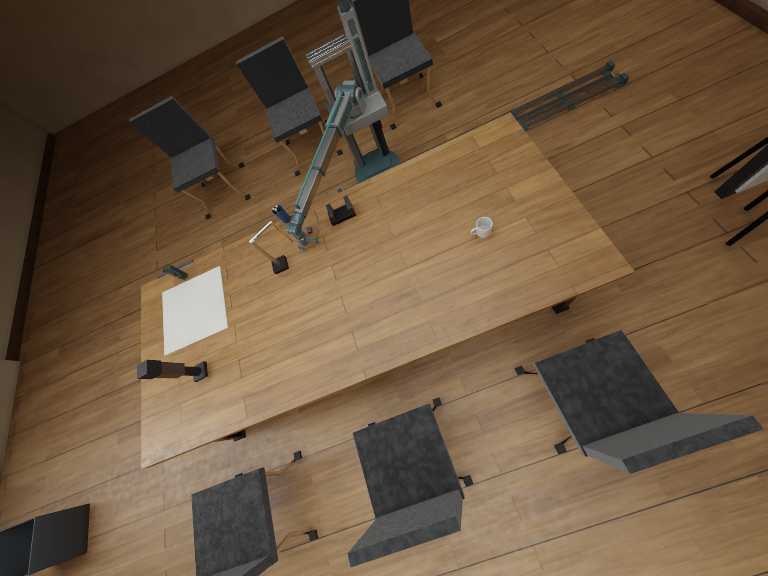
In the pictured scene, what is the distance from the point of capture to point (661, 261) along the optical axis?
7.374 ft

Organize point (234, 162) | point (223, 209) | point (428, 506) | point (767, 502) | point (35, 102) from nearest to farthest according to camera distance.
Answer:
point (428, 506)
point (767, 502)
point (223, 209)
point (234, 162)
point (35, 102)

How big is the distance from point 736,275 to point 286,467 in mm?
3387

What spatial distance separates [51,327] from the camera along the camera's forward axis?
3597mm

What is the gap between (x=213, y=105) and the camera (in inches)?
170.10

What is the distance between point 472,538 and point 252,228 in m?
3.264

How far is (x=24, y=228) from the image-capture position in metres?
4.240

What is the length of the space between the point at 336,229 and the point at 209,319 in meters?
1.065

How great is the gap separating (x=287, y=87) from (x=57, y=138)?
15.861ft

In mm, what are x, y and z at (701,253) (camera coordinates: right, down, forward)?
(2233, -243, 2202)

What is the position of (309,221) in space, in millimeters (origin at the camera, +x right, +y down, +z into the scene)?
(-531, -474, 2230)

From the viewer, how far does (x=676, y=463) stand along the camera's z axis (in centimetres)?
185.4

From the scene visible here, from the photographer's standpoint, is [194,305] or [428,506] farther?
[194,305]

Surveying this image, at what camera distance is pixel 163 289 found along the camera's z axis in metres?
2.355

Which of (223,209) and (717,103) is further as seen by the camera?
(223,209)

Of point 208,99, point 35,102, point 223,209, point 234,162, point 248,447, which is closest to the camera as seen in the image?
point 248,447

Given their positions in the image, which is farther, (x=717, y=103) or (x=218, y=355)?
(x=717, y=103)

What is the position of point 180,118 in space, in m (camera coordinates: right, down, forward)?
(-1.961, -1.634, 3.017)

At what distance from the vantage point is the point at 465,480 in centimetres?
206.7

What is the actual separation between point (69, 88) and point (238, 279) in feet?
17.740

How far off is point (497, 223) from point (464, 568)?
6.965ft

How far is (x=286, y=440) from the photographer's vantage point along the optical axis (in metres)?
2.476

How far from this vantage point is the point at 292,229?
1.910 metres
